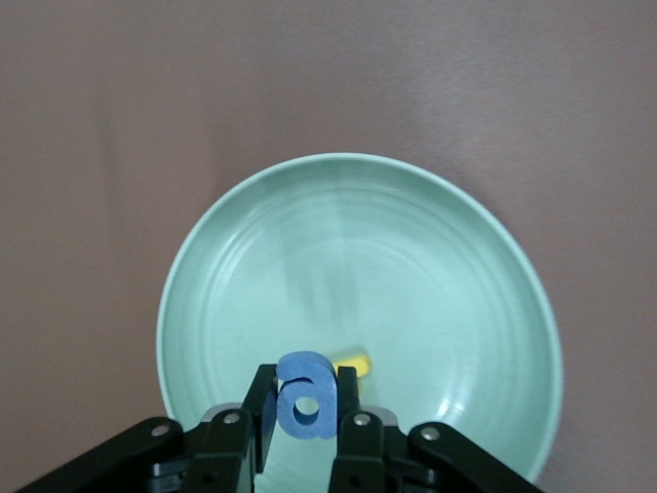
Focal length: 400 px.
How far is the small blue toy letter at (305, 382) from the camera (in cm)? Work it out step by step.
Physical size ≈ 3.1 cm
Edge pixels: (305, 351), (307, 438)
Apparent size = √((307 - 305)² + (438 - 351)²) = 87 px
Distance from the camera = focal length · physical size / apparent size = 400 · 3.1 / 87 = 14.3 cm
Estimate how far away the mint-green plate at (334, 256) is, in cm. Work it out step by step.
Physical size ≈ 18.9 cm
Edge pixels: (169, 275), (557, 333)
Apparent size = √((557 - 169)² + (333 - 275)²) = 392 px
Distance from the camera = focal length · physical size / apparent size = 400 · 18.9 / 392 = 19.3 cm
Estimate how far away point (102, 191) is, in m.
0.26
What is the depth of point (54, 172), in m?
0.27
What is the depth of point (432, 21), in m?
0.20
